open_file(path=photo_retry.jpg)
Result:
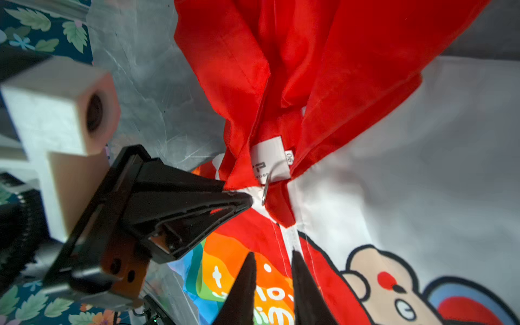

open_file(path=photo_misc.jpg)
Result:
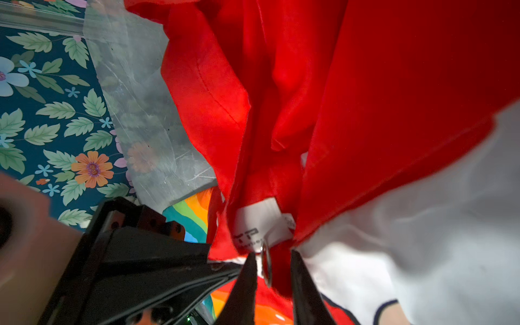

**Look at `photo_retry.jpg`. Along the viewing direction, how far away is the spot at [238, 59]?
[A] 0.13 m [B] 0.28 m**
A

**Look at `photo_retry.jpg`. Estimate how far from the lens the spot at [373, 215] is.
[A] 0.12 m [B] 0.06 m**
A

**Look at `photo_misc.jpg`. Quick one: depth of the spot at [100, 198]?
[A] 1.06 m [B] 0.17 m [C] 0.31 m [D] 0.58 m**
D

